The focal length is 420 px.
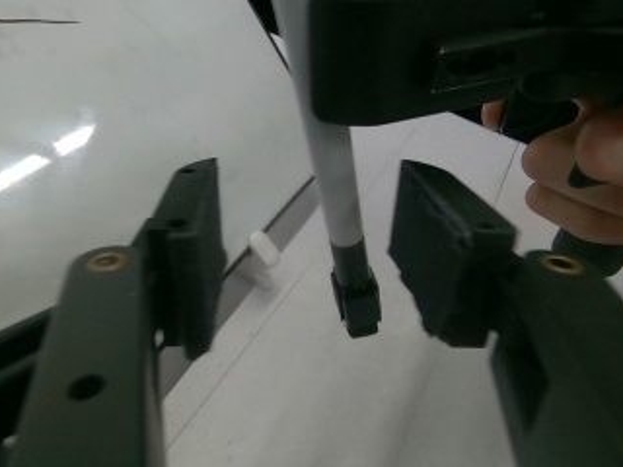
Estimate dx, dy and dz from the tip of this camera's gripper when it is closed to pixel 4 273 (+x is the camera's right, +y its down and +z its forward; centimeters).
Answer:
(-10.9, 1.9, 3.8)

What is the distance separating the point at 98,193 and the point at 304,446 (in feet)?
0.50

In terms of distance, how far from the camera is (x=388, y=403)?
0.23 meters

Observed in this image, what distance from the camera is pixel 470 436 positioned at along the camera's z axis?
22.6 centimetres

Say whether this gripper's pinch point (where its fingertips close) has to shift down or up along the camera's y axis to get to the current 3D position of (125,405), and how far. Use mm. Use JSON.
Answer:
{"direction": "down", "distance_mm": 25}

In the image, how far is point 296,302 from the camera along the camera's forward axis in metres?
0.26

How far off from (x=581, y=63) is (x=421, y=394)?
186mm

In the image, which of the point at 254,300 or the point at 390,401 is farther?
the point at 254,300

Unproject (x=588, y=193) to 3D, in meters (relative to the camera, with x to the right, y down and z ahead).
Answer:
(0.088, -0.013, 0.140)

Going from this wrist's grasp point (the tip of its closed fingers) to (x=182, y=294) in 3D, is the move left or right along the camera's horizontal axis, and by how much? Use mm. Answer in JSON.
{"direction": "left", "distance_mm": 23}

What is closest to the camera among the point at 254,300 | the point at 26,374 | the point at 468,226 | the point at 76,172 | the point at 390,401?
the point at 26,374

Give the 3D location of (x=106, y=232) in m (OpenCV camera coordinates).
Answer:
(-0.089, 0.000, 0.176)

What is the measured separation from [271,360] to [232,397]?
1.14 inches

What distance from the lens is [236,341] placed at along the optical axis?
0.754 ft

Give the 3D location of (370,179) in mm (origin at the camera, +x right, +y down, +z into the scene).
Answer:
(48, -44, 352)

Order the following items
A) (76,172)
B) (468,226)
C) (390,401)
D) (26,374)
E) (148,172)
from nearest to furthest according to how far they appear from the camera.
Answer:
(26,374) < (468,226) < (76,172) < (148,172) < (390,401)

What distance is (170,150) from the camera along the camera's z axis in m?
0.21

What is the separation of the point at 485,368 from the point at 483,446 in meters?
0.05

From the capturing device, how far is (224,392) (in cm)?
21.0

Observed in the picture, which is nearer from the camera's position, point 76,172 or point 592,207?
point 592,207

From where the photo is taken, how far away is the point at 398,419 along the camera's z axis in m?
0.22

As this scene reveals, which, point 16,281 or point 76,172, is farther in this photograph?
point 76,172

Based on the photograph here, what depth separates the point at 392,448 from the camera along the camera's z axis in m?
0.21

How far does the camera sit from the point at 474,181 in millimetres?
385

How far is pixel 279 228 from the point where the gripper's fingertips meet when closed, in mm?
186

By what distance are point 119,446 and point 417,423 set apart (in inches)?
8.28

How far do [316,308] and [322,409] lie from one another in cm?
6.0
